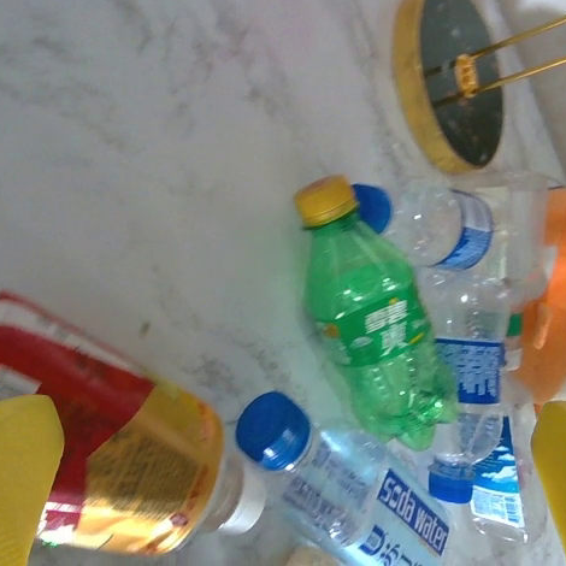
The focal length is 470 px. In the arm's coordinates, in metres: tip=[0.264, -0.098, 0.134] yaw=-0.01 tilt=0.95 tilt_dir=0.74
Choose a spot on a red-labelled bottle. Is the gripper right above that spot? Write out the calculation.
Red-labelled bottle: pixel (89, 447)
Going straight down, the gripper lands at: (130, 381)
Gap right in the picture ≈ -0.015 m
Gap up in the picture ≈ -0.016 m
Picture right, in the arm's axes = (cos(yaw), sin(yaw)) = (cos(-0.01), sin(-0.01)) = (1.000, -0.010)
Picture up, in the arm's axes = (-sin(yaw), cos(yaw)) = (0.010, 1.000)
Move = gap right × picture right + gap up × picture up = -0.015 × (1.000, -0.010) + (-0.016) × (0.010, 1.000) = (-0.015, -0.016) m
New position = tip + move = (0.264, -0.098) + (-0.015, -0.016) = (0.249, -0.114) m
Distance to move = √((-0.015)² + (-0.016)²) = 0.022 m
Lined up (within 0.02 m)? 0.022 ≥ 0.02, so no
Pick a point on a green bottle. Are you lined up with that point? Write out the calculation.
Green bottle: pixel (376, 328)
Going straight down, the gripper lands at: (130, 381)
Gap right in the picture ≈ 0.131 m
Gap up in the picture ≈ 0.014 m
Picture right, in the arm's axes = (cos(yaw), sin(yaw)) = (cos(-0.01), sin(-0.01)) = (1.000, -0.010)
Picture up, in the arm's axes = (-sin(yaw), cos(yaw)) = (0.010, 1.000)
Move = gap right × picture right + gap up × picture up = 0.131 × (1.000, -0.010) + 0.014 × (0.010, 1.000) = (0.131, 0.013) m
New position = tip + move = (0.264, -0.098) + (0.131, 0.013) = (0.395, -0.085) m
Distance to move = √(0.131² + 0.013²) = 0.132 m
Lined up (within 0.02 m)? 0.132 ≥ 0.02, so no
